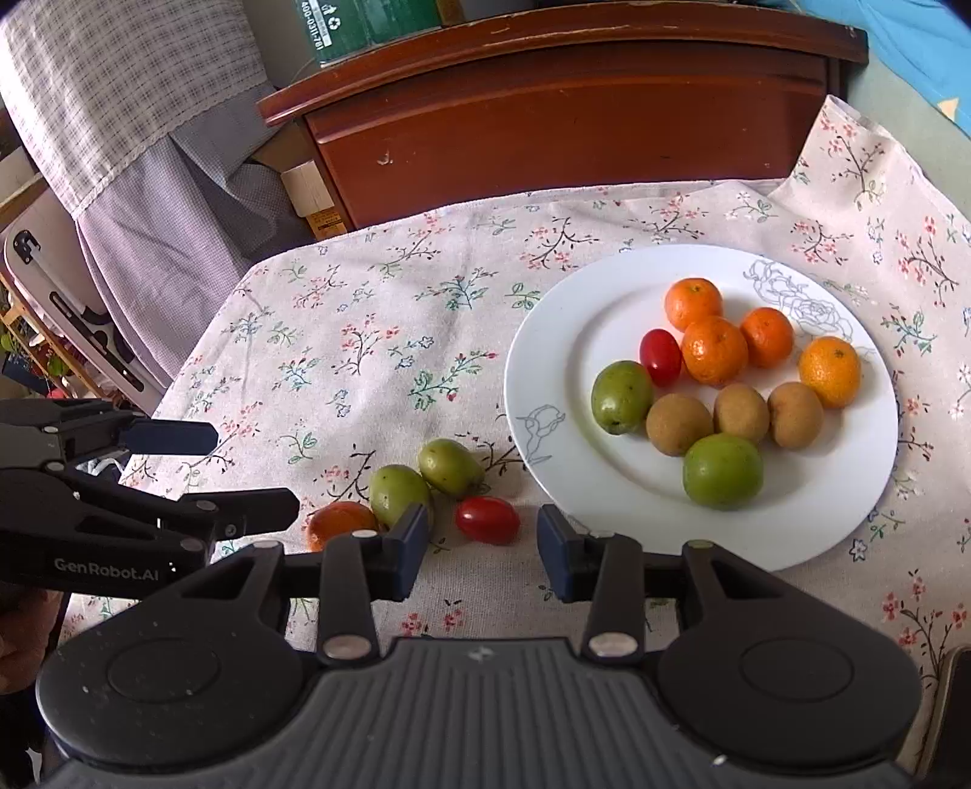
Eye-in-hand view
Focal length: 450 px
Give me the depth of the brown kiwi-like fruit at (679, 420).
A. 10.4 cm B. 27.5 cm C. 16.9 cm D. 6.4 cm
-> C.
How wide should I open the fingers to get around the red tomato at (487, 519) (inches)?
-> 0.8 in.
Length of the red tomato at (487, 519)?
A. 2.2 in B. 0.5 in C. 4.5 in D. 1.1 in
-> D.
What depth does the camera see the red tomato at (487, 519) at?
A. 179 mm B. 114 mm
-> A.
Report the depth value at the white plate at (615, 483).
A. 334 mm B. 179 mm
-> B.
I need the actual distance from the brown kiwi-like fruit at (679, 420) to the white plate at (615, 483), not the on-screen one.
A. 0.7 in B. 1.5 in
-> B.
